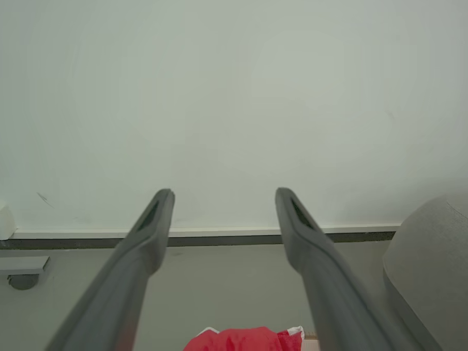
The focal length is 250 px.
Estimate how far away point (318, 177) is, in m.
0.718
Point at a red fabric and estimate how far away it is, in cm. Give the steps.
Location: (244, 338)
Endpoints: (192, 338), (303, 338)
Apparent size = 303 - 192 = 111 px
Real size ≈ 18.4 cm
Distance from the camera = focal length × real size / apparent size = 250 × 18.4 / 111 = 41.4 cm
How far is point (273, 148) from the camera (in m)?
0.659
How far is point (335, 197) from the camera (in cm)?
75.7
